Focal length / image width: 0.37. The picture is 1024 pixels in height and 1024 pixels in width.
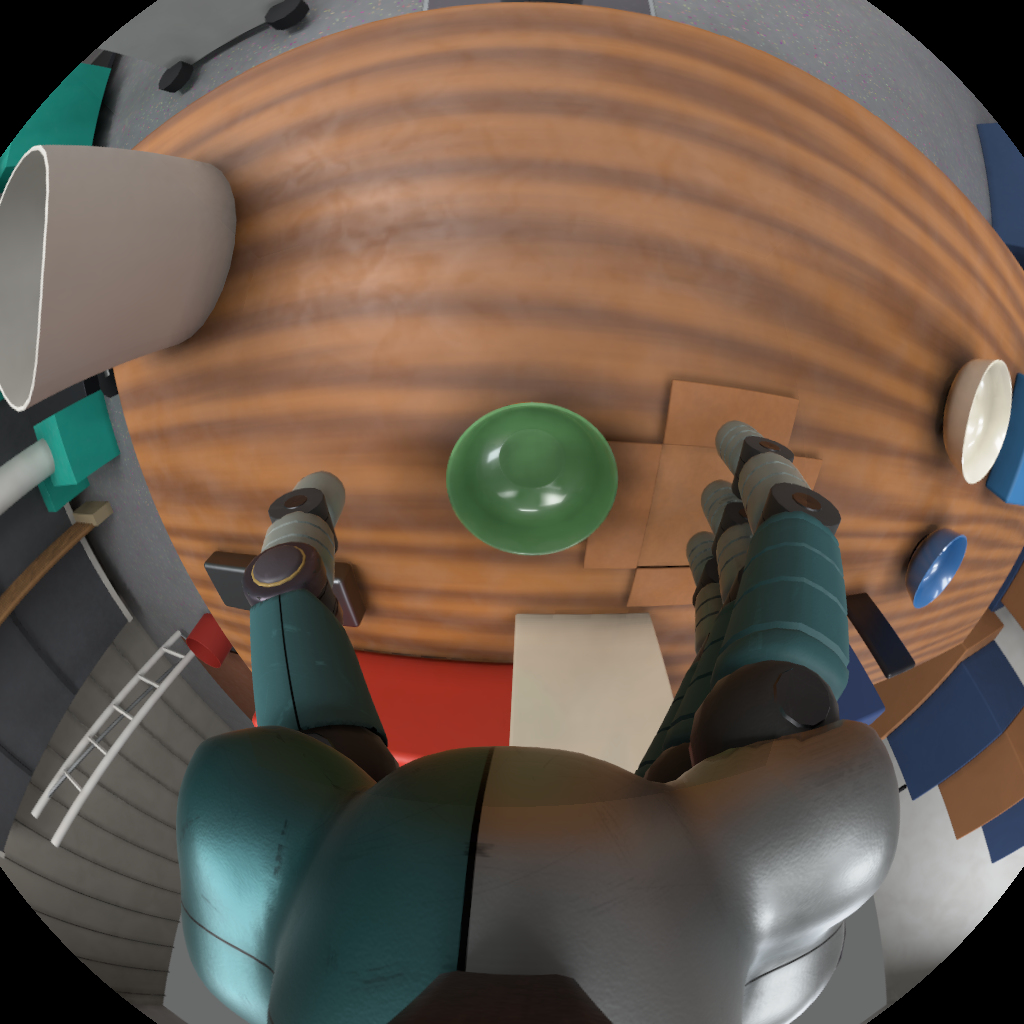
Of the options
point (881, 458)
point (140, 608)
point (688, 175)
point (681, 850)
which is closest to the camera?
point (681, 850)

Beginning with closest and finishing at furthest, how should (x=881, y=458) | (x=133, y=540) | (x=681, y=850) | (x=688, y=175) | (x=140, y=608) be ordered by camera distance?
(x=681, y=850) < (x=688, y=175) < (x=881, y=458) < (x=133, y=540) < (x=140, y=608)

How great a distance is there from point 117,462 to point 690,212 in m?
2.474

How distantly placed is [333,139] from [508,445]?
27.6cm

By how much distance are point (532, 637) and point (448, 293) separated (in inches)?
11.67

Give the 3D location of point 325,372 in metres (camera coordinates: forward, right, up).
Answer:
(0.247, -0.141, 0.106)

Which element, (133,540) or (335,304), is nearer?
(335,304)

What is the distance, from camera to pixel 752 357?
0.226 meters

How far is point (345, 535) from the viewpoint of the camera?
32.7 cm

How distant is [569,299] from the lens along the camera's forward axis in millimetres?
218

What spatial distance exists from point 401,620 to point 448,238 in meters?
0.359

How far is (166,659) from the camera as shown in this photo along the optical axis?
2.277 meters

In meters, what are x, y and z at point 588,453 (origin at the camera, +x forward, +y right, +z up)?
(0.257, 0.054, 0.041)

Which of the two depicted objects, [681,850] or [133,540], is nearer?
[681,850]

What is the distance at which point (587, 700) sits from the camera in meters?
0.279

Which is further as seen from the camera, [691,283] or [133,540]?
[133,540]

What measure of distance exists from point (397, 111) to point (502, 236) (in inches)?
5.18

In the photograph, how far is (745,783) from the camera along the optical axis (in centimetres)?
3.4

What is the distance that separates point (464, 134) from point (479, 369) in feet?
0.571

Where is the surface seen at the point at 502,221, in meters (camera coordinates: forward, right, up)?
(0.191, -0.006, 0.186)

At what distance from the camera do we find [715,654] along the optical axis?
10.0 cm

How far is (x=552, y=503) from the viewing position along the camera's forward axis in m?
0.284

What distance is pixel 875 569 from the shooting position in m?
0.331
